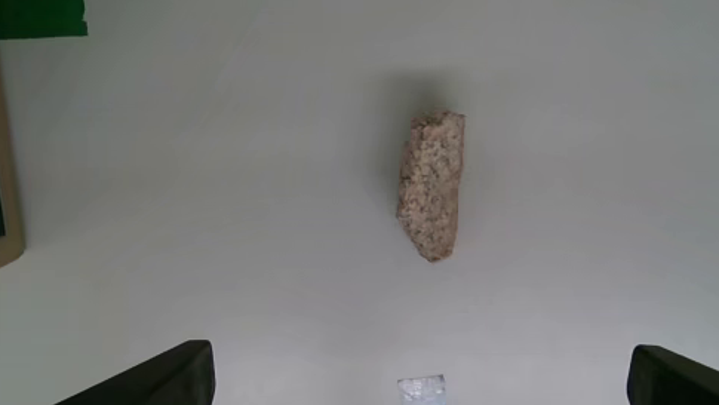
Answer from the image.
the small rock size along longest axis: 6.1 cm
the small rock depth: 23.2 cm
